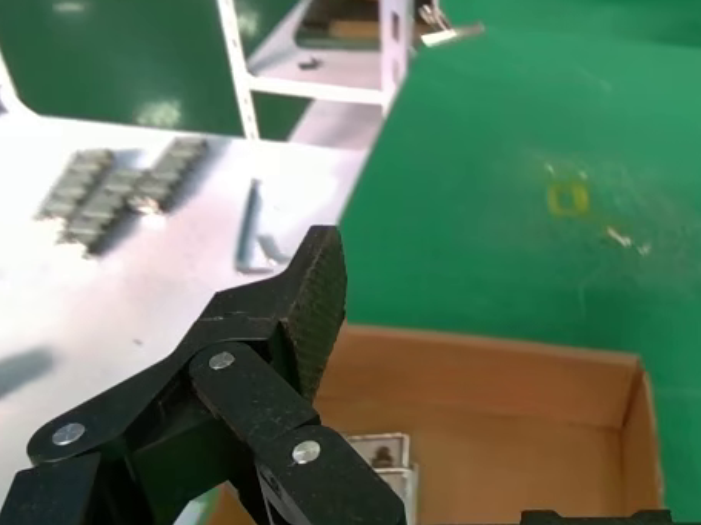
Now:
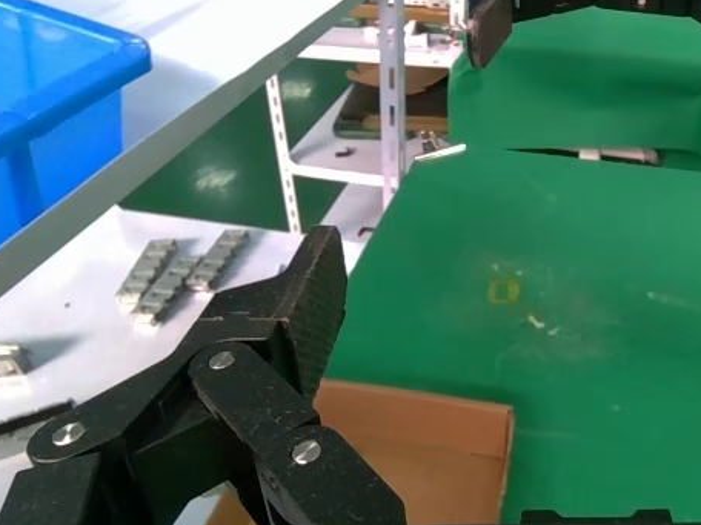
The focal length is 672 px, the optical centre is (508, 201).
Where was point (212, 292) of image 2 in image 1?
[165, 214]
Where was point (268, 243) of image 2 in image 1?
[233, 153]
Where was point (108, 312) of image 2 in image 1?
[22, 243]
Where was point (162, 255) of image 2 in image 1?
[93, 169]
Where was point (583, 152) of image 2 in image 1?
hidden
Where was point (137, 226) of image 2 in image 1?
[58, 134]
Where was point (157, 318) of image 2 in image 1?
[92, 250]
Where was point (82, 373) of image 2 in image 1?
out of view
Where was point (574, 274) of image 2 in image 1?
[654, 175]
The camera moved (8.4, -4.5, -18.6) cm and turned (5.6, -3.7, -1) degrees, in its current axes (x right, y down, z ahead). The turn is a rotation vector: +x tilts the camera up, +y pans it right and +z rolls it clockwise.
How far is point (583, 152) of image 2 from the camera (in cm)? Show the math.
In image 1: hidden, so can't triangulate
Estimated depth ≈ 148.5 cm
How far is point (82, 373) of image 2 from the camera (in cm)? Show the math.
In image 1: out of view, so can't triangulate
Estimated depth ≈ 72.7 cm
